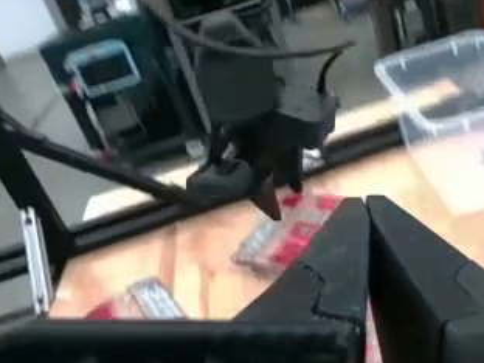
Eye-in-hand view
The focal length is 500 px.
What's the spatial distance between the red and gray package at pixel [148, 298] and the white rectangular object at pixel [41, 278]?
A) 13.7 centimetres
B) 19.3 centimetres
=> B)
